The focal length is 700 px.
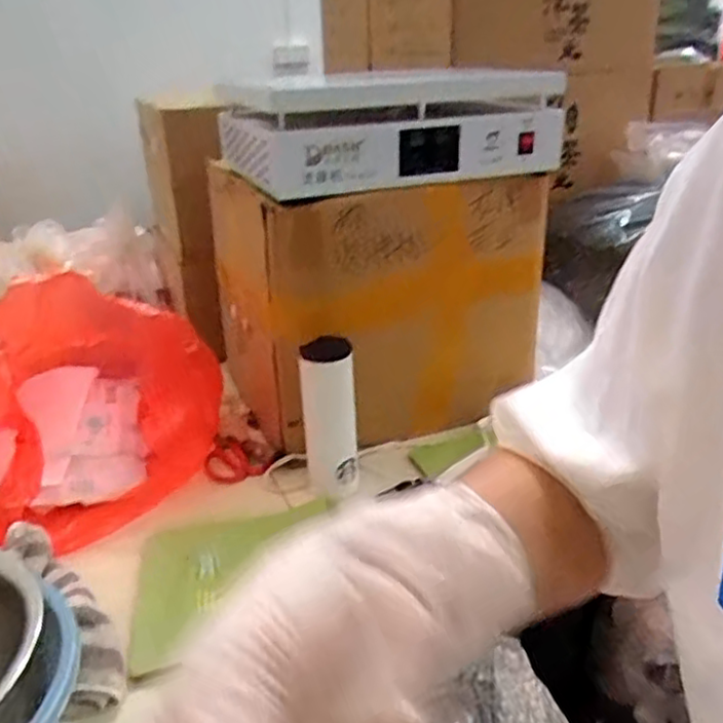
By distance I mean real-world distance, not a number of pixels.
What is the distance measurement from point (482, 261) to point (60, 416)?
0.724 meters

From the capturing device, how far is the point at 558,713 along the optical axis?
36.0 centimetres

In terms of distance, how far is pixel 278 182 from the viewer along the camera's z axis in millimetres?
872

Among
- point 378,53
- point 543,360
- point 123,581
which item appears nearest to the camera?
point 123,581

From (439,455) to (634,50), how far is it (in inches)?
42.06

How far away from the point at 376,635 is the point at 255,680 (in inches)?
1.68

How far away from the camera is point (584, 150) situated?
1.578 meters

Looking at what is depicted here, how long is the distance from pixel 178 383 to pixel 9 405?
243 millimetres

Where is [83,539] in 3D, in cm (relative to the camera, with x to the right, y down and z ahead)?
(-35.8, 23.0, 90.9)

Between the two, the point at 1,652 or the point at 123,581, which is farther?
the point at 123,581

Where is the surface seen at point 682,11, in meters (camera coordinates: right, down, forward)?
(0.777, -0.847, 1.707)

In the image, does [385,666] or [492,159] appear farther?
[492,159]

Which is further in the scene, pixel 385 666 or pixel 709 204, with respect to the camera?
pixel 709 204

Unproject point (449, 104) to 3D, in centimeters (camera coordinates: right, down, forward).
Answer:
(11.7, -34.2, 93.6)

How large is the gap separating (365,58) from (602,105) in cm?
63.8

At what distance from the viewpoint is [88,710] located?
66.2 cm

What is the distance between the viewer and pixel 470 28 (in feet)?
4.747

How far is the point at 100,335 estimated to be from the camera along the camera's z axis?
107.2cm

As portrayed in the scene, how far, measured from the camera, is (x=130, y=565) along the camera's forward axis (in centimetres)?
89.3

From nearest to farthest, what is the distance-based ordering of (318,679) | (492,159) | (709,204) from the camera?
1. (318,679)
2. (709,204)
3. (492,159)

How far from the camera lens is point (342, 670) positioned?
0.178 metres

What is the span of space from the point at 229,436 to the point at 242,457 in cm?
10.4

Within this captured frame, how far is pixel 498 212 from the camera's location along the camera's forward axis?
100.7cm
